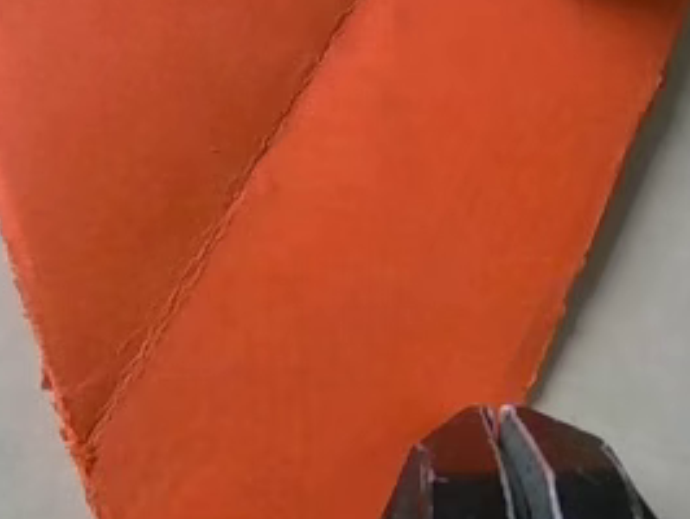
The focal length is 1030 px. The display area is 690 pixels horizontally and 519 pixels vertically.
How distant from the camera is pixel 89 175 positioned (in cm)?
11.3

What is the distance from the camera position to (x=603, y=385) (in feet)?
0.34

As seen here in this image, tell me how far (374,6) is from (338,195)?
0.03 meters

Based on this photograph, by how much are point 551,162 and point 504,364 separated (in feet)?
0.08

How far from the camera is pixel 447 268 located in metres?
0.11

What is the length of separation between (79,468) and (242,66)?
0.05m

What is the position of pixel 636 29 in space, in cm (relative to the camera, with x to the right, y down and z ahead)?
(3.6, -2.8, 12.6)

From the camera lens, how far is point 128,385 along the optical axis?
0.334ft

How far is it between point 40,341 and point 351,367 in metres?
0.03

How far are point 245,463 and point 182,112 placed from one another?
0.04 metres

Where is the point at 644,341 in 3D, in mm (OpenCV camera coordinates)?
(32, 9, 107)

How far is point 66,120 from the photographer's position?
0.12 metres

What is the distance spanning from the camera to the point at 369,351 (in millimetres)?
103

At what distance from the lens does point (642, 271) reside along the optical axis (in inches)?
4.38

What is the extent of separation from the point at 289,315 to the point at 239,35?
1.44 inches

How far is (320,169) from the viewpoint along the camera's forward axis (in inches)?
4.48

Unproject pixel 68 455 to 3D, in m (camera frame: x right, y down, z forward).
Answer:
(-0.027, 0.019, 0.102)

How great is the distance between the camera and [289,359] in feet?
0.34
